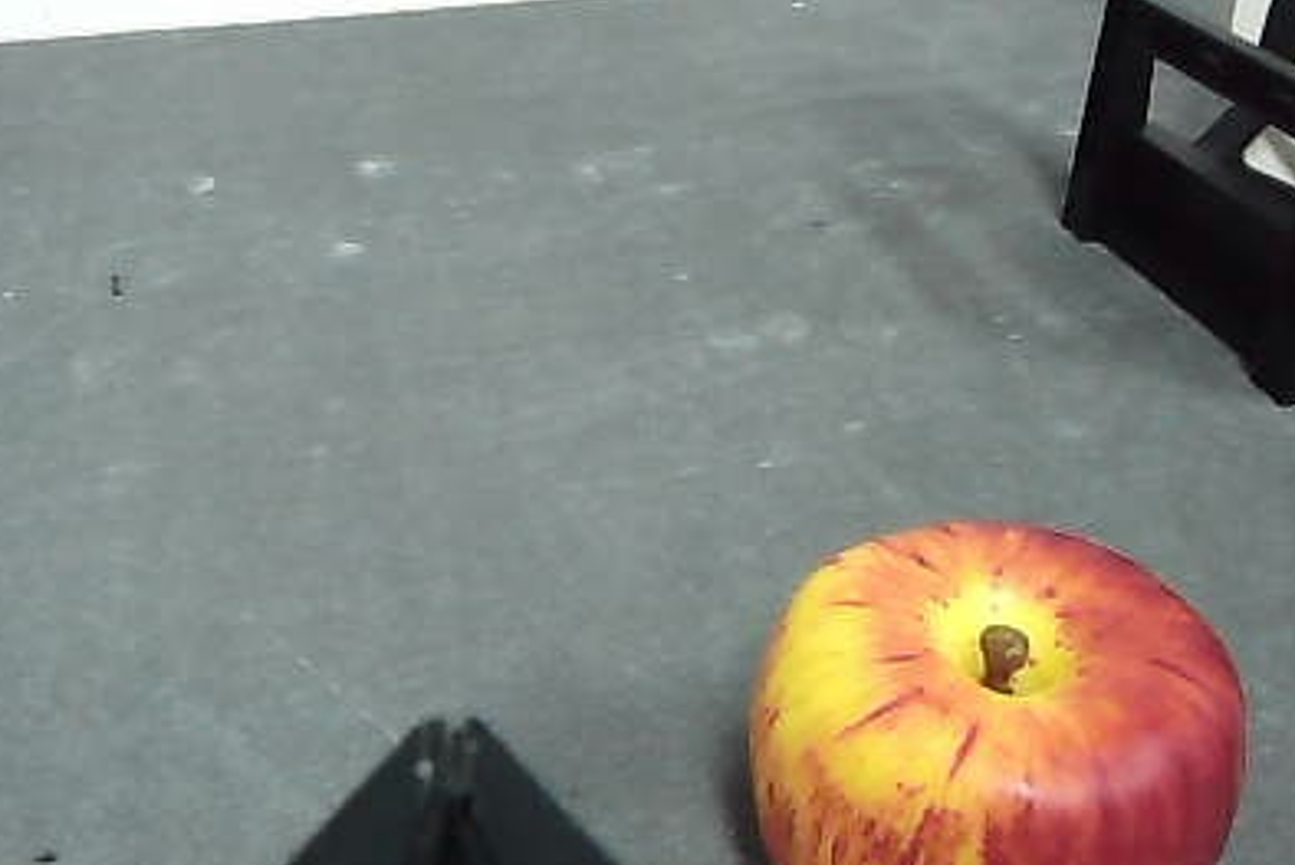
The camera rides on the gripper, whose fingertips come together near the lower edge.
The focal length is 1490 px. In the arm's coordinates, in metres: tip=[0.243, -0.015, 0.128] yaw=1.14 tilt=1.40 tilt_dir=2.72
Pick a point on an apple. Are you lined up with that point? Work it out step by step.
Apple: pixel (1000, 758)
Where the gripper would land if lowered straight down: below the image
Offset right in the image ≈ 0.075 m
Offset up in the image ≈ 0.071 m
Image right, in the arm's axes = (cos(yaw), sin(yaw)) = (cos(1.14), sin(1.14)) = (0.418, 0.909)
Image up, in the arm's axes = (-sin(yaw), cos(yaw)) = (-0.909, 0.418)
Move = offset right × image right + offset up × image up = 0.075 × (0.418, 0.909) + 0.071 × (-0.909, 0.418) = (-0.033, 0.098) m
Target = tip + move = (0.243, -0.015) + (-0.033, 0.098) = (0.210, 0.083) m
Distance to move = √((-0.033)² + 0.098²) = 0.103 m
Lined up (within 0.02 m)? 0.103 ≥ 0.02, so no
